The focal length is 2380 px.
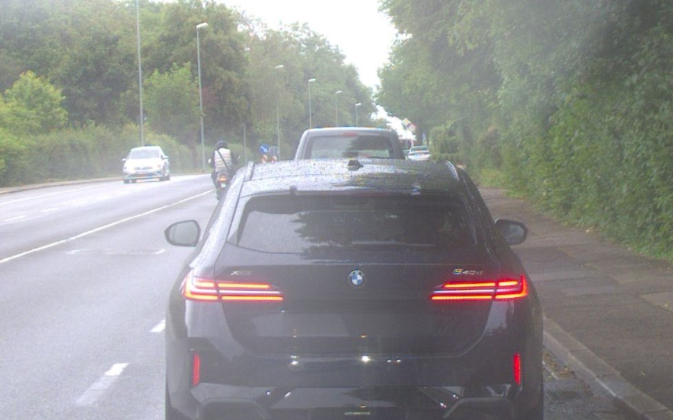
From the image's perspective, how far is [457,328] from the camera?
10.8 meters

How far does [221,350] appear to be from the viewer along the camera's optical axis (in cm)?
1077

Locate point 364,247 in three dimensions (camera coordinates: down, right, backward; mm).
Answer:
(167, 128, -10752)

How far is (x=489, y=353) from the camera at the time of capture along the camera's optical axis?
35.5 ft

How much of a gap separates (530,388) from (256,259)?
1364mm

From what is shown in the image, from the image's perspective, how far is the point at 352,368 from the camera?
10.7m

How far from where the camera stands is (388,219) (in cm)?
1074

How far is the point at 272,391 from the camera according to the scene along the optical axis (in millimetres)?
10732

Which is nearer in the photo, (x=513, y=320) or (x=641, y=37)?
(x=513, y=320)

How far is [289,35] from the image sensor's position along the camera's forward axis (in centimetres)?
1080

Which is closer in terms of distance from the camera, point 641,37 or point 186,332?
point 186,332

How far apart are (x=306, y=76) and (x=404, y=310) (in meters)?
1.14

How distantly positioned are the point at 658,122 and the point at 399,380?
59.0 feet

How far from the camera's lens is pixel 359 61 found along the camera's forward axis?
425 inches

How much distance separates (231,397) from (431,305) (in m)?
1.00

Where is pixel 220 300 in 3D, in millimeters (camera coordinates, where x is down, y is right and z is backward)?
(407, -523, -10789)

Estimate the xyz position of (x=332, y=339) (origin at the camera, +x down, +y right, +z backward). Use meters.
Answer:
(0.58, -0.02, -10.68)

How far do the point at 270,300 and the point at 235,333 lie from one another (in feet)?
0.73

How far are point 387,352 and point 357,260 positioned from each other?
0.44 m

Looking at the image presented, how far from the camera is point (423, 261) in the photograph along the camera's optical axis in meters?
10.8
